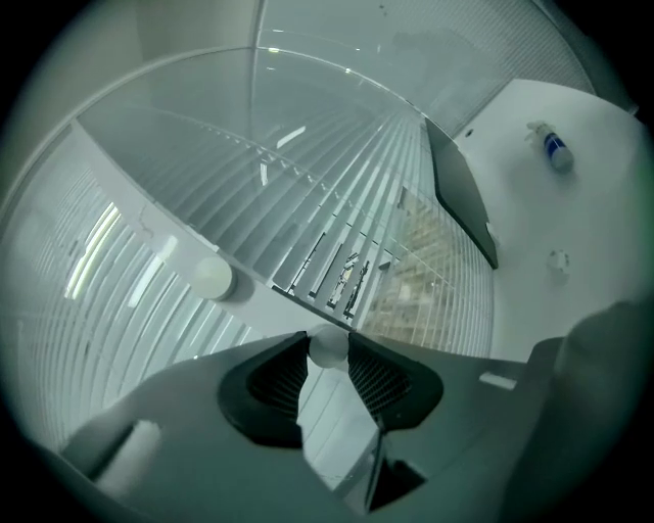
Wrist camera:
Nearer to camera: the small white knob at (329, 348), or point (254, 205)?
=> the small white knob at (329, 348)
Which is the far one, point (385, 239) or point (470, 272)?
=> point (470, 272)
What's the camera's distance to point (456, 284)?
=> approximately 0.214 m
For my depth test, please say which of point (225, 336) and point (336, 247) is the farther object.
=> point (336, 247)
